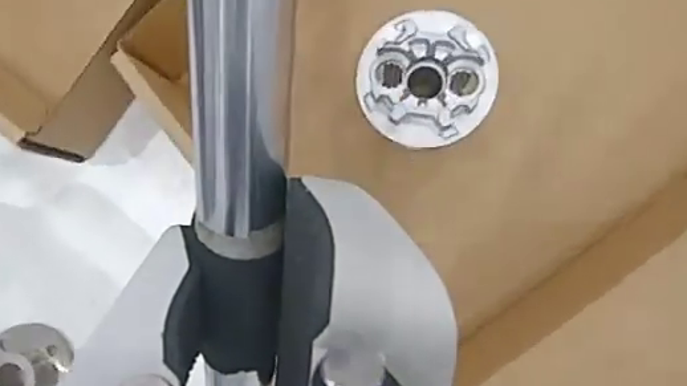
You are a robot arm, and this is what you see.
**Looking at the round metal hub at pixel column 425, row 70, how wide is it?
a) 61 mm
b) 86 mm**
a)

